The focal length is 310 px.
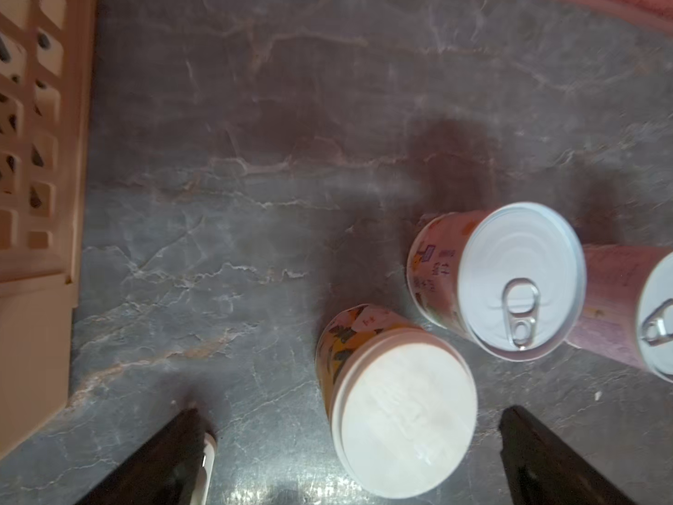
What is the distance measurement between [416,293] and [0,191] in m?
0.199

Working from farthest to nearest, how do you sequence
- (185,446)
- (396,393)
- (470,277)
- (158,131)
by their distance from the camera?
(158,131)
(470,277)
(396,393)
(185,446)

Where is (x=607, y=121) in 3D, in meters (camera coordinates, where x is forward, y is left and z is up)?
(0.231, -0.214, 0.097)

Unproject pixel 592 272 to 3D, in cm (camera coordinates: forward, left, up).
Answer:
(19.7, -17.0, -1.2)

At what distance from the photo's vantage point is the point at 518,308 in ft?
0.506

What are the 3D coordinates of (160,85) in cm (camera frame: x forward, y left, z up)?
(17.8, 9.8, 8.8)

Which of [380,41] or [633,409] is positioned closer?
[380,41]

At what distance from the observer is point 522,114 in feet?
0.714

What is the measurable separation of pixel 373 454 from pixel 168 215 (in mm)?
156

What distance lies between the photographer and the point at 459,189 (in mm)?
211

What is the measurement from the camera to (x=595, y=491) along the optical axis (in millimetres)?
61

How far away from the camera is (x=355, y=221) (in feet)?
0.652

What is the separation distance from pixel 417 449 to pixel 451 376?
0.105 ft

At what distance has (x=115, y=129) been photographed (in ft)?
0.573

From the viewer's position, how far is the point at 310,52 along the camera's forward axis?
0.627 feet

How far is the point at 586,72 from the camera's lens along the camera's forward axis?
22.7 cm

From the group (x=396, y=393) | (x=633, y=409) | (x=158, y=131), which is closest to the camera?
(x=396, y=393)

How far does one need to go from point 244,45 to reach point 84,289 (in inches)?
6.16

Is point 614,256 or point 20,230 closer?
point 20,230

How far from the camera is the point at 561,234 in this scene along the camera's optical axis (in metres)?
0.154

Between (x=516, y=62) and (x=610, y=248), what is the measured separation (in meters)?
0.140

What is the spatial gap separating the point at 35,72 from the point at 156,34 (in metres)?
0.065

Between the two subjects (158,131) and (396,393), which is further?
(158,131)
